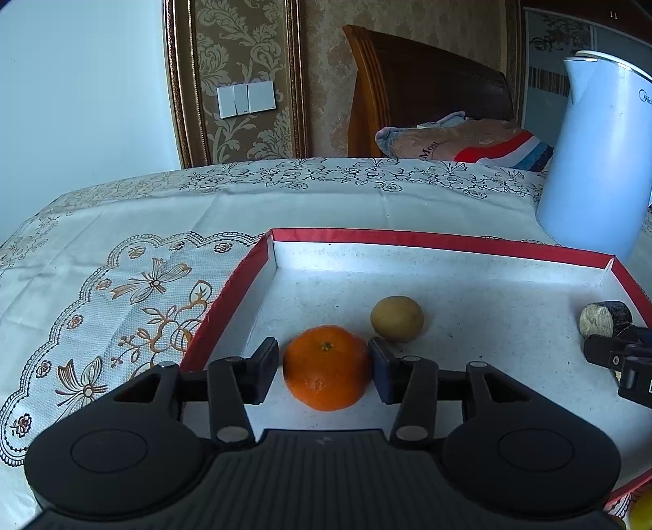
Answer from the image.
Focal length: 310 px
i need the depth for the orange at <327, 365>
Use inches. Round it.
The depth is 5 in.
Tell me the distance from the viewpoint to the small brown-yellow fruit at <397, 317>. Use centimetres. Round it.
Its depth is about 17 cm.
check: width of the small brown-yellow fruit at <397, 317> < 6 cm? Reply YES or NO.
YES.
